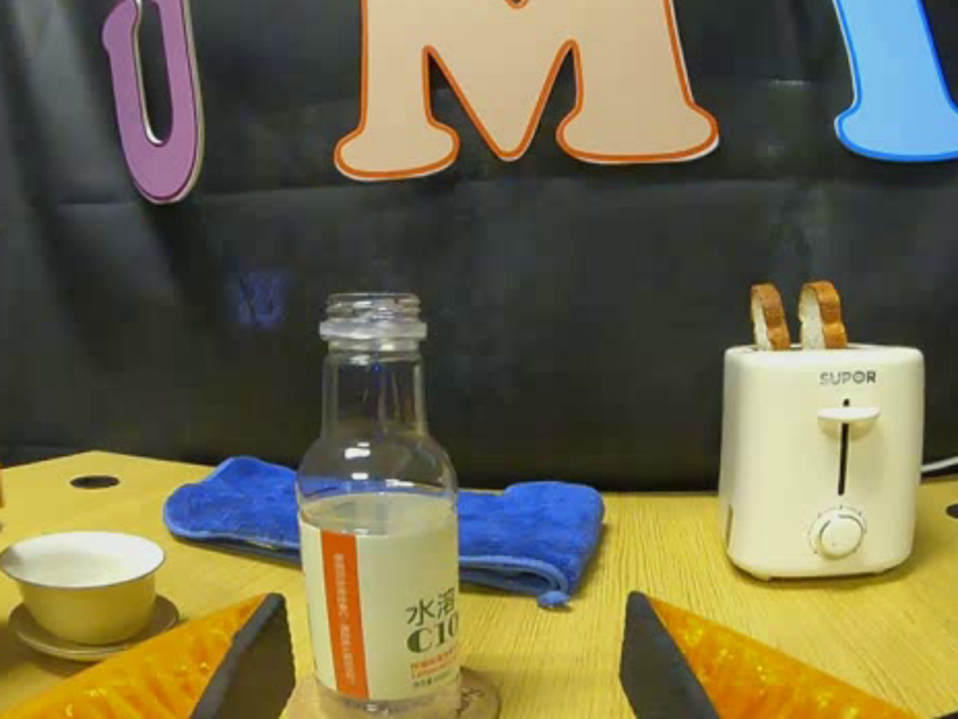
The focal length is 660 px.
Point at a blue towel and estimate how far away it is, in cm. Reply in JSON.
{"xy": [529, 525], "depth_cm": 45.4}
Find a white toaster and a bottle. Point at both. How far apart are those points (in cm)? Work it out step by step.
White toaster: at (824, 401), depth ≈ 35.9 cm
Bottle: at (374, 474), depth ≈ 23.2 cm
Gap across the image ≈ 24.7 cm
Depth gap = 35.9 − 23.2 = 12.7 cm
Straight-line distance = √(gap across the image² + depth gap²) = √(24.7² + 12.7²) = 27.8 cm
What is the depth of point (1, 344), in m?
0.781
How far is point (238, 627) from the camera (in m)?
0.126
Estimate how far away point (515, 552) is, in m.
0.412
